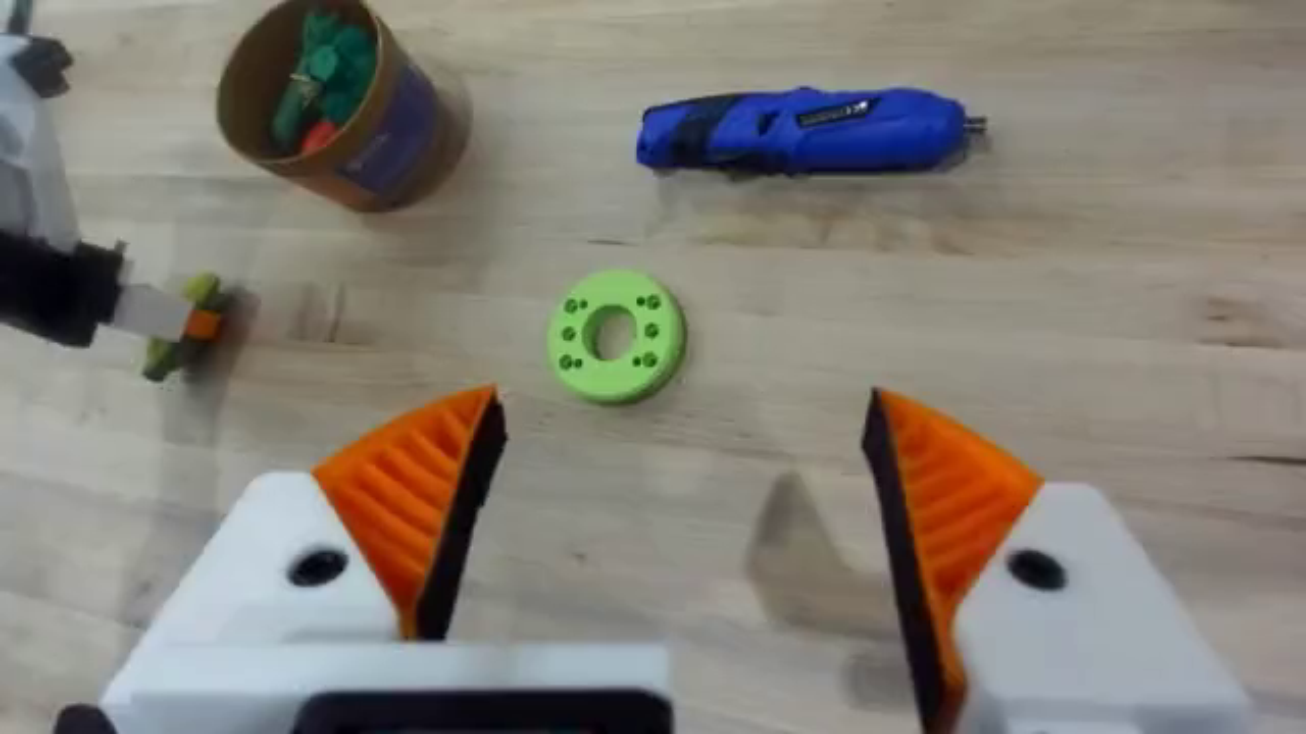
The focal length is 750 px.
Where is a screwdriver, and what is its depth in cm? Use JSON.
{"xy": [805, 133], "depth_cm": 45.7}
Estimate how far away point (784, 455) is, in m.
0.452
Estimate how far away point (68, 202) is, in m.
0.481
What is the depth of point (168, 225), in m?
0.657
